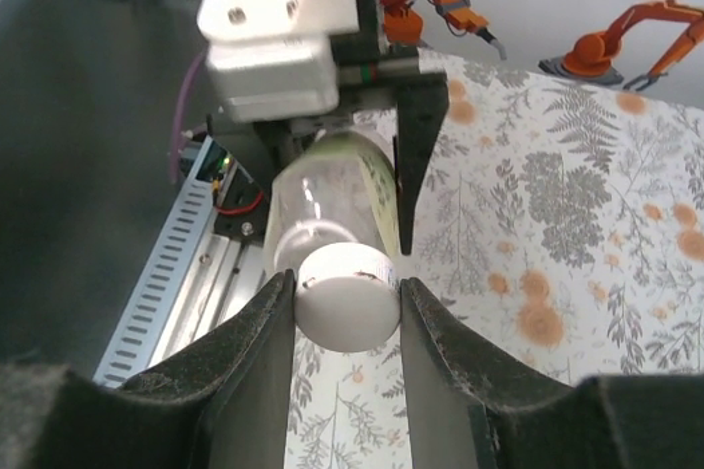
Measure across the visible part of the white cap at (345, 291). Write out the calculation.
True span: about 3.0 cm
Edge pixels: (340, 243), (352, 351)
Apparent span = sqrt((352 - 340)^2 + (351 - 243)^2) = 109 px
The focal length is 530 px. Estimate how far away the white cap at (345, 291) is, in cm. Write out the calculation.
Depth = focal length * true span / apparent span = 530 * 3.0 / 109 = 14.6 cm
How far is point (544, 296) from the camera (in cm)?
53.1
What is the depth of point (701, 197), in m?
0.621
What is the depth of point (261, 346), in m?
0.094
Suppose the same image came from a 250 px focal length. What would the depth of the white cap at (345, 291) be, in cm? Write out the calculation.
Depth = focal length * true span / apparent span = 250 * 3.0 / 109 = 6.9 cm
